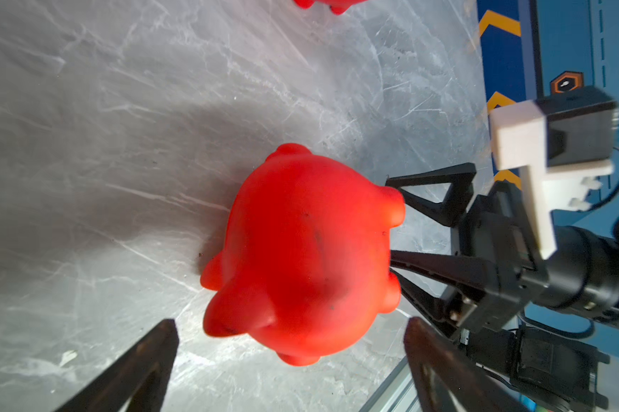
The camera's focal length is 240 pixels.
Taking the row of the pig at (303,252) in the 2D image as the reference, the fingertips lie below it.
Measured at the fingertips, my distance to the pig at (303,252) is 3 cm.
